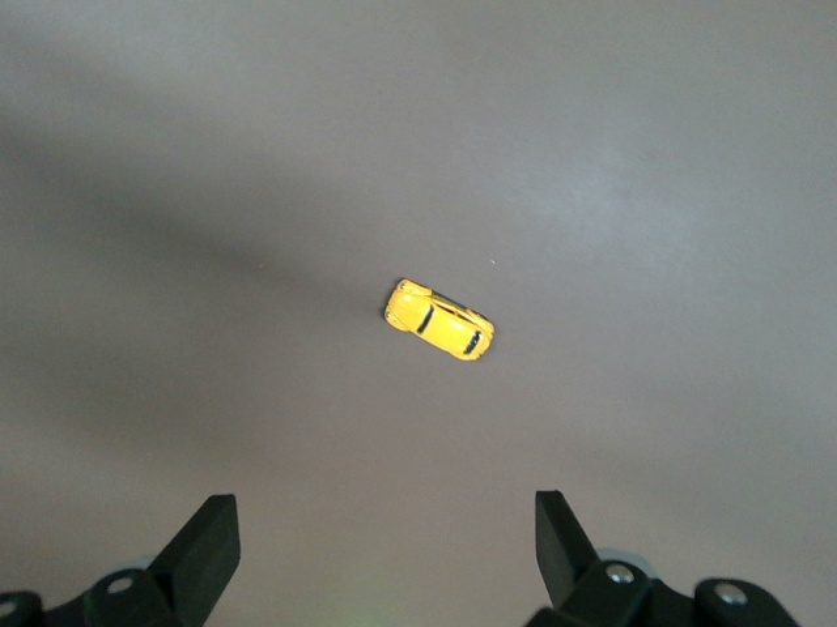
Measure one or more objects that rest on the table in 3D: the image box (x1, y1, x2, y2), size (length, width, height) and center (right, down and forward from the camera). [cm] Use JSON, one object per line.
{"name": "yellow toy car", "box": [384, 278, 494, 361], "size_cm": [9.9, 4.3, 4.0], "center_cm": [2.0, 0.5, 47.6]}

